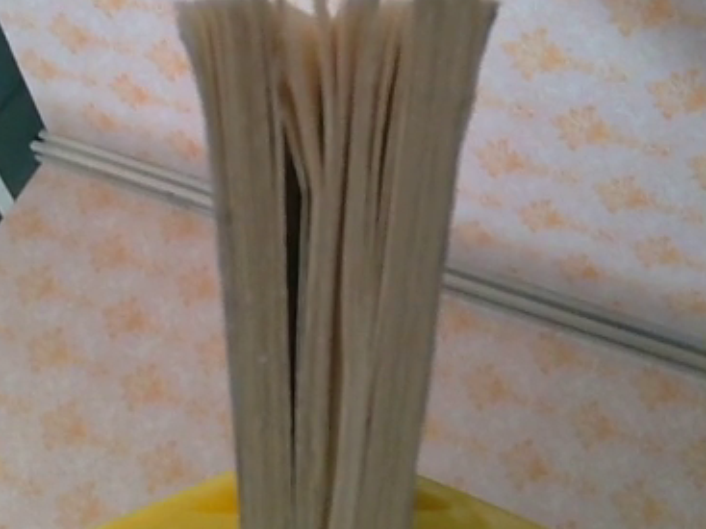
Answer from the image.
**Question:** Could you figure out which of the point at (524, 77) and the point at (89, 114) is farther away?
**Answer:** The point at (89, 114)

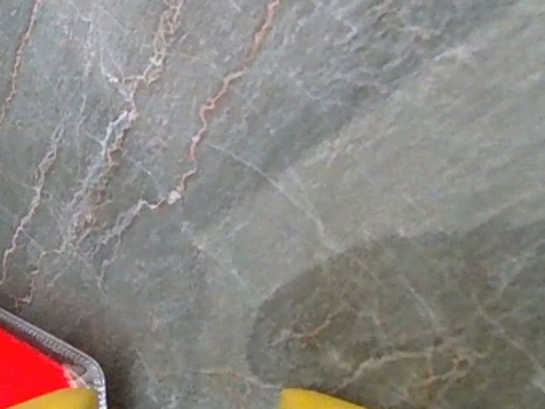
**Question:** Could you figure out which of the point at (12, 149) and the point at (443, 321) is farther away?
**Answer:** The point at (12, 149)

